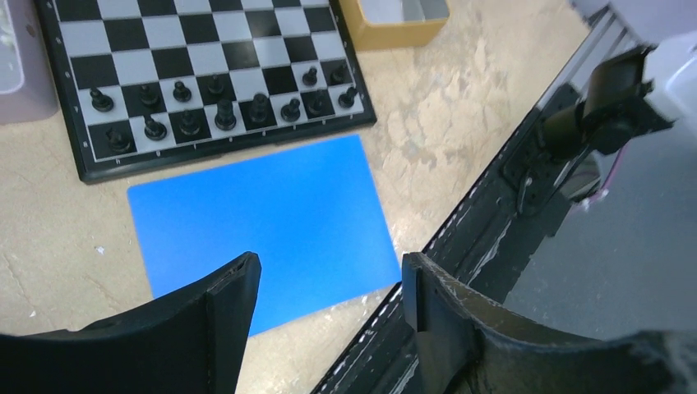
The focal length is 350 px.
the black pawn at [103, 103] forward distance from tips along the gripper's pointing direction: 17.8 cm
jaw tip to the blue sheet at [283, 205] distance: 20.7 cm
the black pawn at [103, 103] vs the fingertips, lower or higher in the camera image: higher
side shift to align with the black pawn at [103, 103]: left 20.3 cm
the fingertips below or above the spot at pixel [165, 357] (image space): above
